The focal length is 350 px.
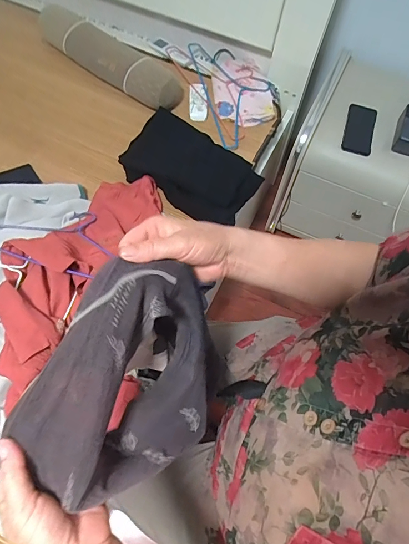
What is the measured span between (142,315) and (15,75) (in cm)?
108.7

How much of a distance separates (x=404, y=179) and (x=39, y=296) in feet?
3.00

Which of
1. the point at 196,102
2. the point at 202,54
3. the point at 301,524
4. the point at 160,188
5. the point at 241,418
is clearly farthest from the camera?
the point at 202,54

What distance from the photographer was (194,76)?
3.559 ft

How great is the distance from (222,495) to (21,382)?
13.12 inches

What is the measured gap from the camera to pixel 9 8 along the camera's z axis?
1.21 m

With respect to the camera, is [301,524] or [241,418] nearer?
[301,524]

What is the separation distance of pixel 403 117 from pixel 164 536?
111.7 cm

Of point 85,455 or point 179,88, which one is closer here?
point 85,455

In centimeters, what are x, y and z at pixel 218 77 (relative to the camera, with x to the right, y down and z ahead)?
(4.4, -59.2, 109.2)

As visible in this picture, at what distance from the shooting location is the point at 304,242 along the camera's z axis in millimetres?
408

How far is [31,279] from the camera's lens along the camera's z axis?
2.147 ft

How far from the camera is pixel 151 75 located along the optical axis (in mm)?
968

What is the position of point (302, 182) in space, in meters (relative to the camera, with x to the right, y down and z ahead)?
(0.290, -0.265, 1.046)

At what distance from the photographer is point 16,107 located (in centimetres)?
102.1

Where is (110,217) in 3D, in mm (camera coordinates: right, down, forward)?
(-215, -125, 819)

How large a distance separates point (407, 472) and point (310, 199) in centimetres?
95.9

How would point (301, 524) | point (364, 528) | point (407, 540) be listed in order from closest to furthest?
point (407, 540) → point (364, 528) → point (301, 524)

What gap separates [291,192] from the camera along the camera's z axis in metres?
1.11

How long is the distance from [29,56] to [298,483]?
4.385 ft

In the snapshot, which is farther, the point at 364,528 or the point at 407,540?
the point at 364,528

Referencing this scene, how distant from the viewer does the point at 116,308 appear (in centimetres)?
31.3

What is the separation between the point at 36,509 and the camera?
0.27 metres
